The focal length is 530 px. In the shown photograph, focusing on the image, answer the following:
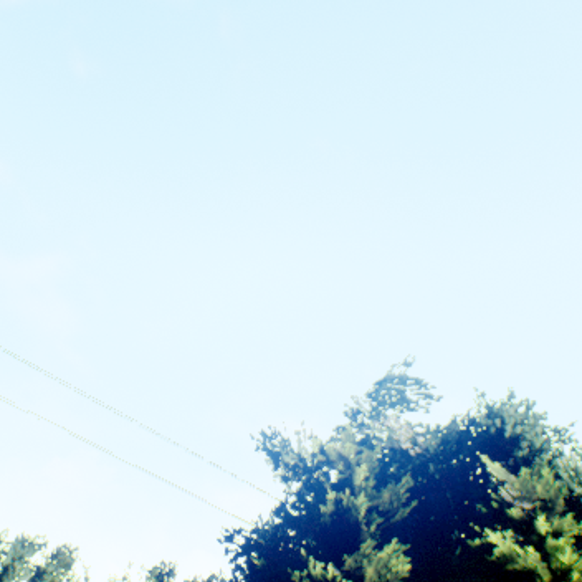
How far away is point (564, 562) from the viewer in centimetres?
859

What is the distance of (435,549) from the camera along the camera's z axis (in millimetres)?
13735

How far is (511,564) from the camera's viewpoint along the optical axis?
28.4 feet

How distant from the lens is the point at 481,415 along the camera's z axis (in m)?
15.4

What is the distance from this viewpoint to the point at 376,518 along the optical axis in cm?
1220

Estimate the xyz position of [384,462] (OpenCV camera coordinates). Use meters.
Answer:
(2.70, 5.22, 16.74)

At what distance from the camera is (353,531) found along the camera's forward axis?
11525mm

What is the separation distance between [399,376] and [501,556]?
27.2 ft

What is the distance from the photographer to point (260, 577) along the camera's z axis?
14724 millimetres

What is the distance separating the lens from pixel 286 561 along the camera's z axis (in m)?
16.4

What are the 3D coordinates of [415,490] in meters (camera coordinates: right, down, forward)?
(3.12, 5.19, 14.41)

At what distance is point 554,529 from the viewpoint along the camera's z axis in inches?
370

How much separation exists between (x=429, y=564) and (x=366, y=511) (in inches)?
143

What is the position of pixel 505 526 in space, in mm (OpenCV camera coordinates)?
(3670, 4143, 9928)
